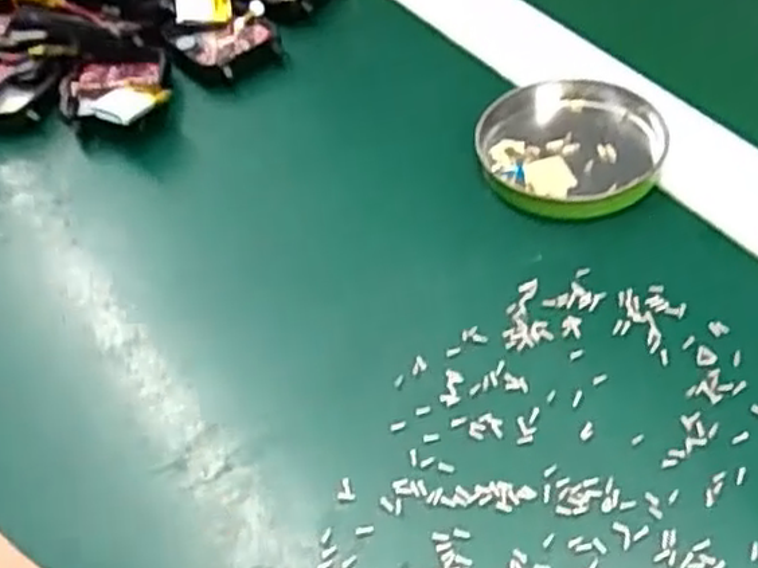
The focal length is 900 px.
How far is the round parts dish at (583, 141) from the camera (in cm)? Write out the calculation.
Opposite edges: (473, 150), (669, 150)
Real span ~ 6.9 cm
Span in the image = 669 - 473 = 196 px
Distance = focal length * real span / span in the image = 900 * 6.9 / 196 = 31.7 cm
